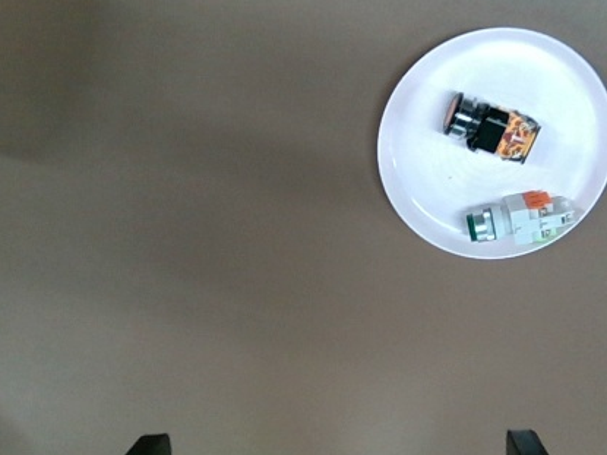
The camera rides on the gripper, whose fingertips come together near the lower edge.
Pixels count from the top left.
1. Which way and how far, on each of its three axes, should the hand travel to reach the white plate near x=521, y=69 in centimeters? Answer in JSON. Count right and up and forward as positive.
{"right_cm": 12.3, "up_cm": 15.4, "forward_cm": 28.3}
